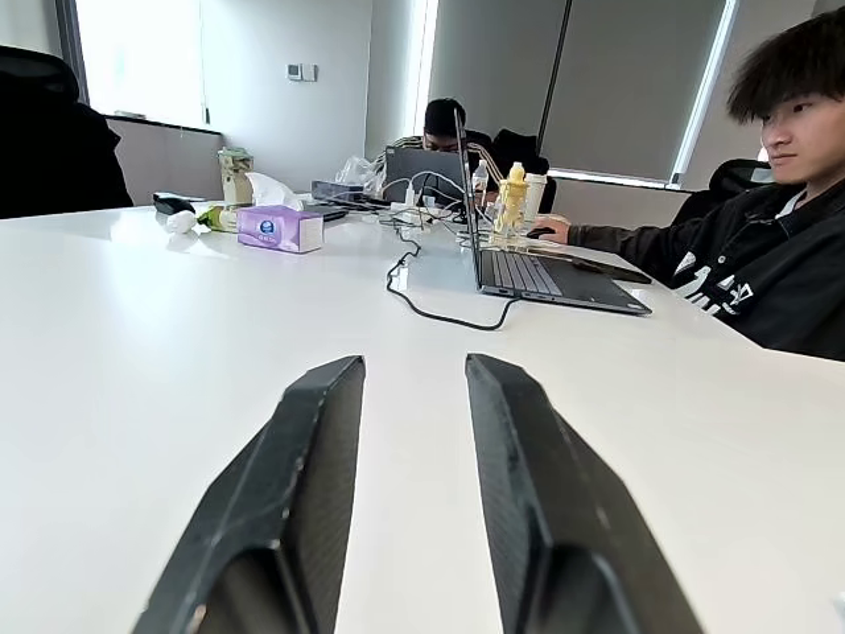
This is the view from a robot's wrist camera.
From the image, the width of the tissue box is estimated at 8 cm.
